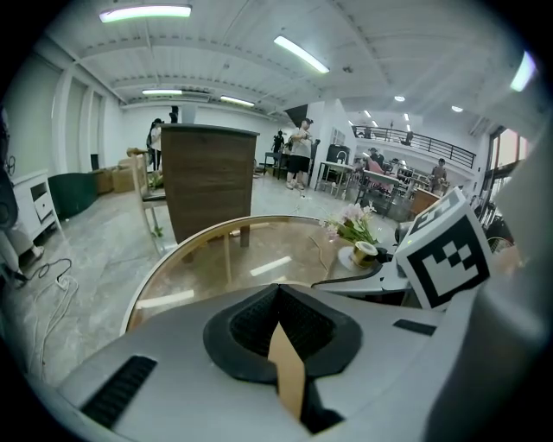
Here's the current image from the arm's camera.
distance to the spot at (x=189, y=249) minus distance to the spot at (x=164, y=265):
2.3in
sensor-to-spot at (x=301, y=139) distance:
94.2in
real distance the spot at (x=301, y=192) to the spot at (x=301, y=139):
44.5in
the spot at (x=297, y=220) z-depth:
17.7in
